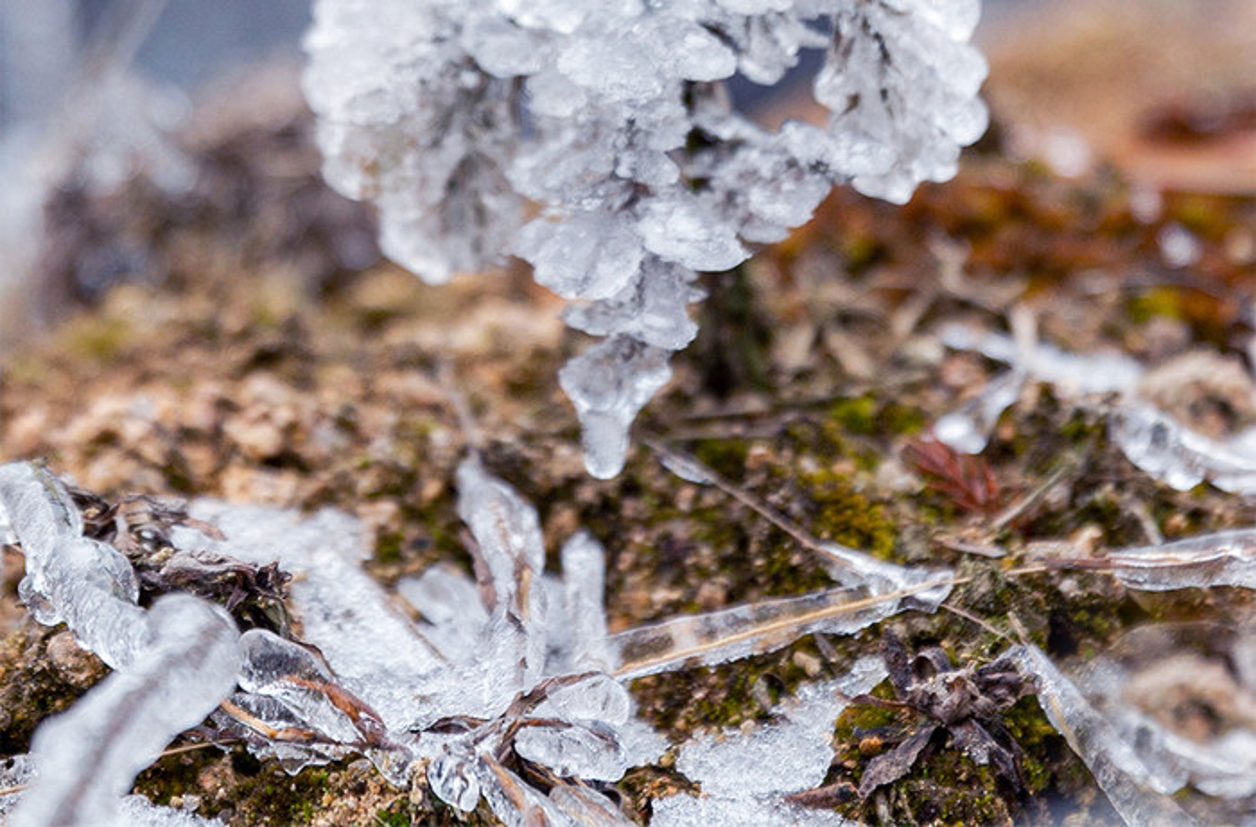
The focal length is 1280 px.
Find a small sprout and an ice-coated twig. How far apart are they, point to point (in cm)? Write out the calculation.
Small sprout: at (948, 713), depth ~ 15.1 cm
Ice-coated twig: at (758, 628), depth ~ 16.6 cm
Offset across the image ~ 2.2 cm
Depth offset = 16.6 - 15.1 = 1.5 cm
Distance = sqrt(offset across the image**2 + depth offset**2) = sqrt(2.2**2 + 1.5**2) = 2.7 cm
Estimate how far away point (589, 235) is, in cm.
16.2
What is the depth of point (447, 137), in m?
0.192
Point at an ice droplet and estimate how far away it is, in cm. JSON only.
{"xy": [612, 395], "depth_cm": 17.5}
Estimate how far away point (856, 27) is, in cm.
17.2
